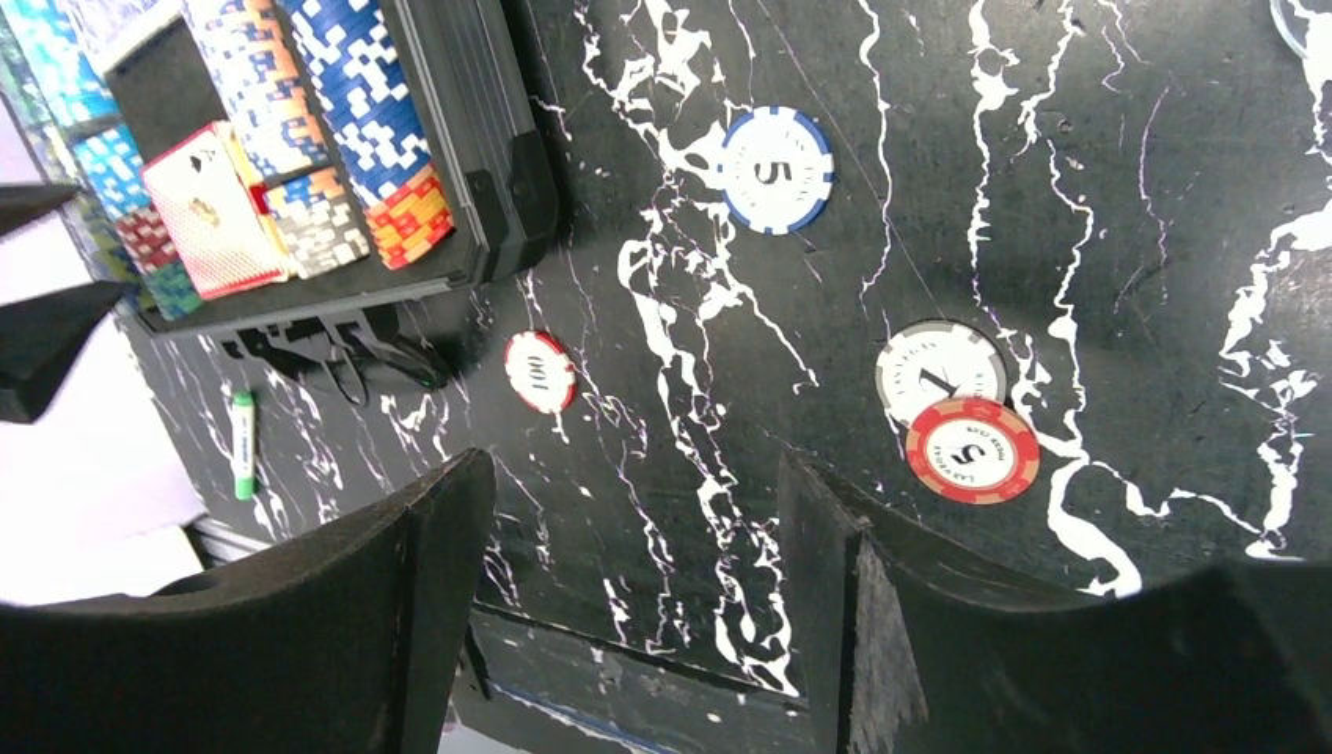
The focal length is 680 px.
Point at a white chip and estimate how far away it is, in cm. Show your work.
Position in the image: (539, 365)
Opposite edges: (516, 335), (565, 408)
Apparent size = sqrt((565 - 516)**2 + (408 - 335)**2) = 88 px
Actual size ~ 4.0 cm
Distance from the camera = focal length * actual size / apparent size = 680 * 4.0 / 88 = 30.9 cm
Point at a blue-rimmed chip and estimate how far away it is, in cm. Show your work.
Position in the image: (775, 168)
Opposite edges: (760, 109), (793, 230)
Apparent size = sqrt((793 - 760)**2 + (230 - 109)**2) = 125 px
Actual size ~ 3.9 cm
Distance from the camera = focal length * actual size / apparent size = 680 * 3.9 / 125 = 21.2 cm
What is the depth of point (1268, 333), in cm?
16.9
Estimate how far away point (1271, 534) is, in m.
0.186
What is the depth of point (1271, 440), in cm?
17.7
